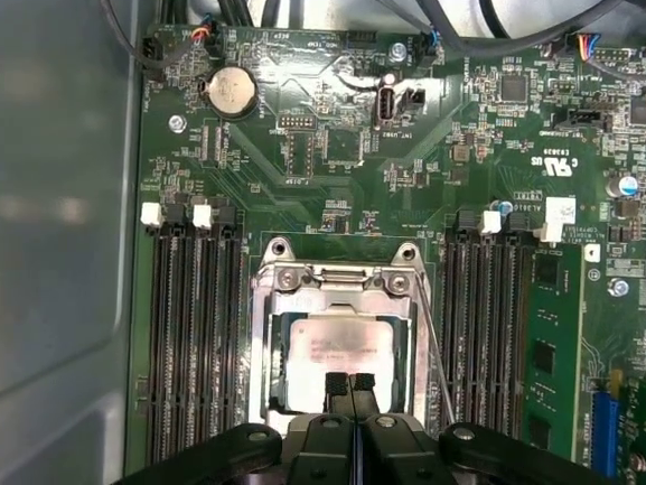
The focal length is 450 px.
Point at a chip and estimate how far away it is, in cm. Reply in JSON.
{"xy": [642, 104], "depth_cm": 19.4}
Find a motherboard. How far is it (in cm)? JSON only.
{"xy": [365, 202], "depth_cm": 19.2}
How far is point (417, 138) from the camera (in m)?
0.193
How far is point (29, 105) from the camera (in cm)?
12.5
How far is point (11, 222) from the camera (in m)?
0.119
